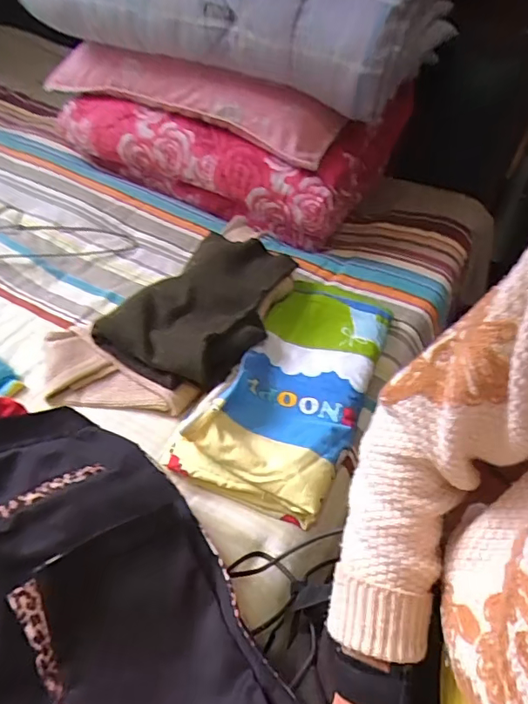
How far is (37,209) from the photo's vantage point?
0.892 meters

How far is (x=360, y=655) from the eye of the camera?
34.0 centimetres

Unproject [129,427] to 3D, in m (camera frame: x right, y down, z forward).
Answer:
(-0.165, 0.092, 0.609)

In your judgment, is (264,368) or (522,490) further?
(264,368)

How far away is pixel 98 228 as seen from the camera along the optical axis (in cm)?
88.0

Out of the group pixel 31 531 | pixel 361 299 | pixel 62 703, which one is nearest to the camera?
pixel 62 703

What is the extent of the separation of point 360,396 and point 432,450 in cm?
31.0

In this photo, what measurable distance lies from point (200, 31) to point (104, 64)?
0.259 m

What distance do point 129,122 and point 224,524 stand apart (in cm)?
71.5

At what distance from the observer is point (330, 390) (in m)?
0.647

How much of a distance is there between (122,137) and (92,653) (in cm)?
79.9

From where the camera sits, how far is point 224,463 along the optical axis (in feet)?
1.786

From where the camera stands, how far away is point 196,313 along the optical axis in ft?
2.272

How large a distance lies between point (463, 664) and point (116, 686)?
0.273 m

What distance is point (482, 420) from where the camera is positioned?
304 millimetres

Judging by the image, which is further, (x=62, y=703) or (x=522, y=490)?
(x=62, y=703)

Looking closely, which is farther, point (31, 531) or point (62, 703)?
point (31, 531)

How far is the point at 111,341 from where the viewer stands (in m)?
0.649

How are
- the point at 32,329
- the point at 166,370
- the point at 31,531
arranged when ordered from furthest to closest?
1. the point at 32,329
2. the point at 166,370
3. the point at 31,531

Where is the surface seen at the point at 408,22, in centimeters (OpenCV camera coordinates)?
(21.0, -48.1, 72.5)

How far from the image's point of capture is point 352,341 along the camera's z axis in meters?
0.701

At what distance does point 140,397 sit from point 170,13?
22.36 inches

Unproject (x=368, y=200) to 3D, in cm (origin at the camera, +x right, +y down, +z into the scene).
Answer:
(21.6, -31.1, 102.4)
